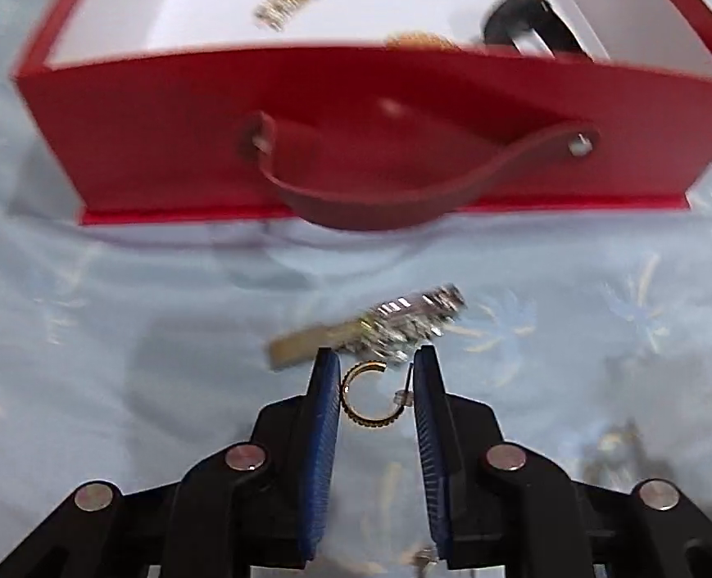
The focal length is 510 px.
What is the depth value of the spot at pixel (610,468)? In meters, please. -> Roughly 0.179 m.
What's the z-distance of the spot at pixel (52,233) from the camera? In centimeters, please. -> Roughly 21.5 cm.
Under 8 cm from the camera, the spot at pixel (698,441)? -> No.
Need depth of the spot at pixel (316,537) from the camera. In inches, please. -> Roughly 3.1 in.
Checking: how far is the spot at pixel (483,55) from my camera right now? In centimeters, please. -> Roughly 15.2 cm.
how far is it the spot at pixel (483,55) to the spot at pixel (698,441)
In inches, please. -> Roughly 7.4 in.
